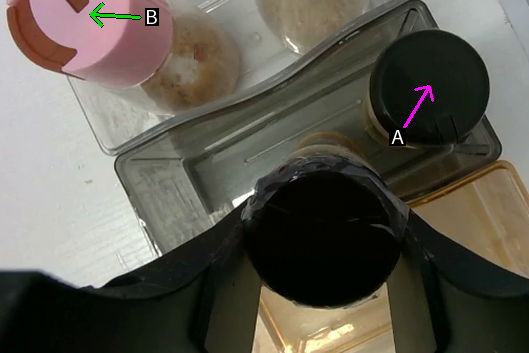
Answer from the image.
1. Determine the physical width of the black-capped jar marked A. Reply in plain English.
My estimate is 40 millimetres.
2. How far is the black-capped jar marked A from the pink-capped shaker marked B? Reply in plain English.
approx 118 millimetres
